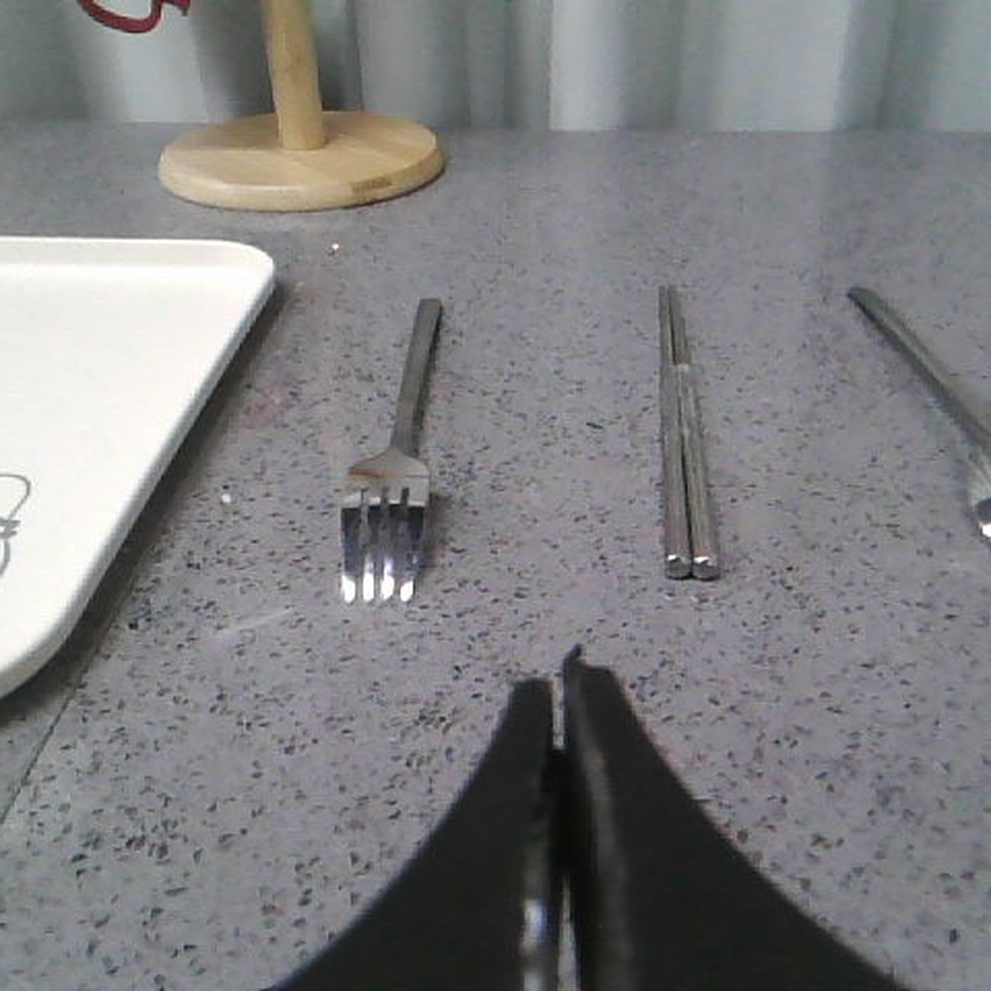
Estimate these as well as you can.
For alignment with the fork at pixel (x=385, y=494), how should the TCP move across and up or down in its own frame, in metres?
left by 0.049 and down by 0.034
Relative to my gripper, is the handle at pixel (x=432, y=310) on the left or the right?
left
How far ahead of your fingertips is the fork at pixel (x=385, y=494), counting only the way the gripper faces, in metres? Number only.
0.163
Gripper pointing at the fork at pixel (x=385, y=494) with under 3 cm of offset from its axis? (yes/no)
No.
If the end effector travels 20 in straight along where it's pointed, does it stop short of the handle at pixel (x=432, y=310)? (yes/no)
No.
